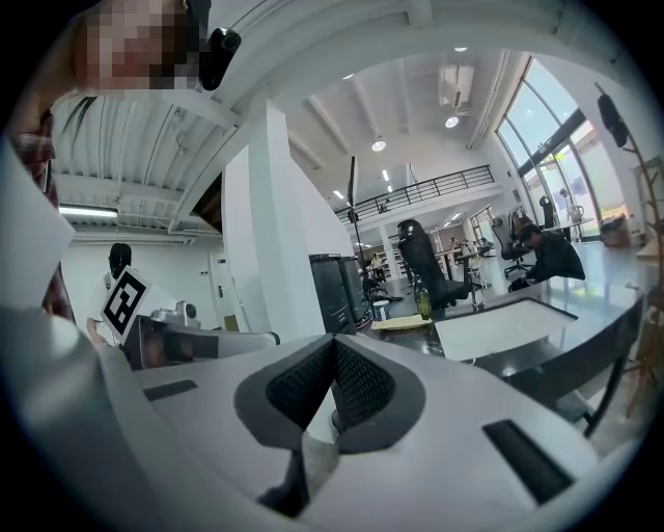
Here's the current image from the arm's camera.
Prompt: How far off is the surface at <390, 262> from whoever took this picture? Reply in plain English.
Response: The estimated depth of the surface at <390, 262> from the camera is 606 centimeters.

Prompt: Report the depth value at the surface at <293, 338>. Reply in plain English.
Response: The estimated depth of the surface at <293, 338> from the camera is 79 centimeters.

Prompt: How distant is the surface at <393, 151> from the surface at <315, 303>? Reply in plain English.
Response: The actual distance between the surface at <315, 303> and the surface at <393, 151> is close to 663 centimeters.

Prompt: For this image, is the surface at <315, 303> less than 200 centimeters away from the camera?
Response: yes

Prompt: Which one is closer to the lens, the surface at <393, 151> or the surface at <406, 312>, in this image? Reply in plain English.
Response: Between the surface at <406, 312> and the surface at <393, 151>, the nearer to the camera turns out to be the surface at <406, 312>.

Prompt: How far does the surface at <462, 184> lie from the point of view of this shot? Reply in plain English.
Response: Looking through the camera, the surface at <462, 184> is about 438 centimeters away.

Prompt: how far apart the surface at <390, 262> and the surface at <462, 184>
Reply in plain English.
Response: A string stretched from the surface at <390, 262> to the surface at <462, 184> would measure 402 centimeters.

